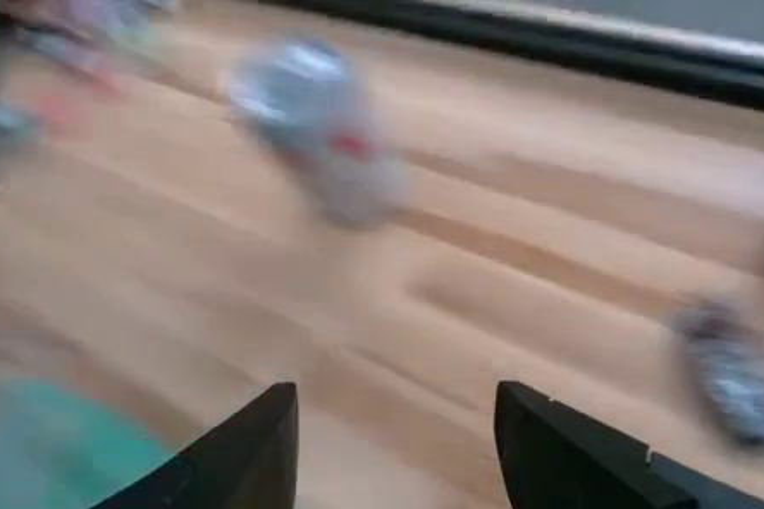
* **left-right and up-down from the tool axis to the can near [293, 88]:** 40mm left / 61mm up
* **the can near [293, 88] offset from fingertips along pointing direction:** 201mm
